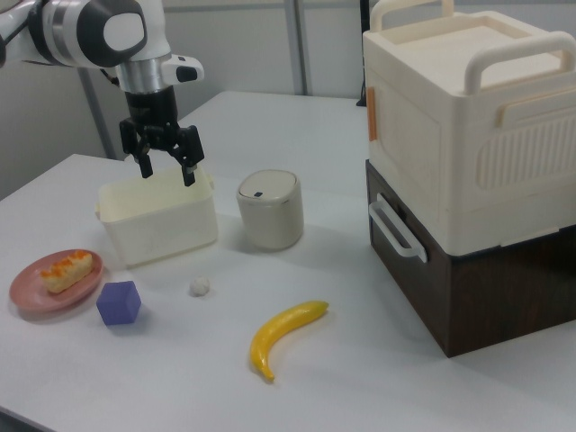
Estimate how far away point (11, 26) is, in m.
0.725
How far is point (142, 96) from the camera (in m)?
0.844
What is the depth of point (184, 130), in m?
0.860
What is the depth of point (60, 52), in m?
0.729
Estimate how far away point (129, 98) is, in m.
0.846
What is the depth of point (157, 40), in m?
0.806
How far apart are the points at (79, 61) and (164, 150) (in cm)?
21.1
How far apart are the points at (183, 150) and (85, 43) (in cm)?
24.7
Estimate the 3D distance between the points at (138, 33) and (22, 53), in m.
0.160
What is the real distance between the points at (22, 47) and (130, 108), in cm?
17.3
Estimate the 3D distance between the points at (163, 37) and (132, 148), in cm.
21.2
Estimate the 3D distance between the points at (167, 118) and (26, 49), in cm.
21.7
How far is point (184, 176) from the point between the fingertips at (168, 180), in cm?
5.2
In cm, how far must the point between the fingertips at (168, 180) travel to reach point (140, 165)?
5.4
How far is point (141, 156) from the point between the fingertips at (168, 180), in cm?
6.2
